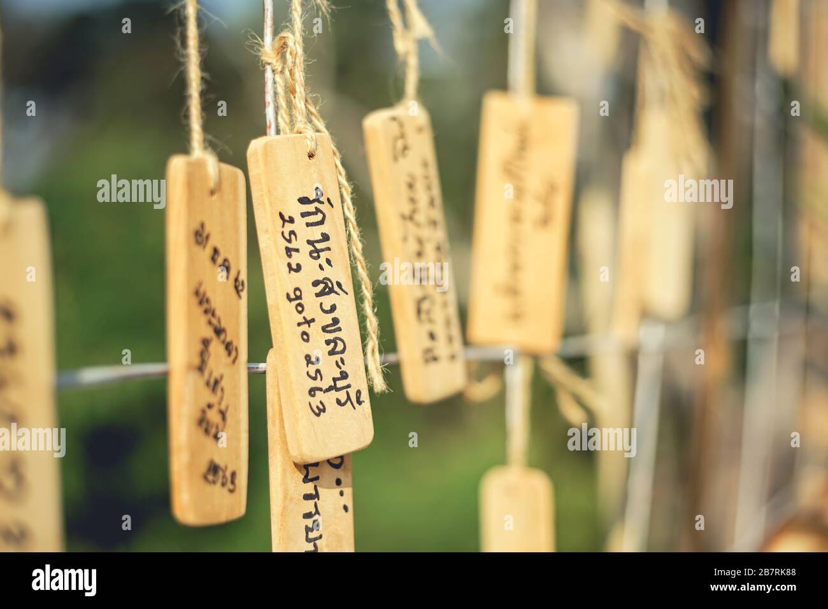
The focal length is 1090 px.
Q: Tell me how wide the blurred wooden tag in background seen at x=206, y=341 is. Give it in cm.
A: Roughly 1.9 centimetres
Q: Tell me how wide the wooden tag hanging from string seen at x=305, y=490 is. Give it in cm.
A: Roughly 2.0 centimetres
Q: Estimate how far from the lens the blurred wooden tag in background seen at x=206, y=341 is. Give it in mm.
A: Roughly 259 millimetres
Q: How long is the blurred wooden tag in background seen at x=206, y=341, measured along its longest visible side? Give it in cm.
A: Roughly 8.6 centimetres
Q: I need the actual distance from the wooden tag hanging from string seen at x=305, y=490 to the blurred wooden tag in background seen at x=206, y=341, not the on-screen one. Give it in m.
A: Roughly 0.042 metres
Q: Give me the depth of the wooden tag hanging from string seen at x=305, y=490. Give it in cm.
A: Roughly 25.9 centimetres
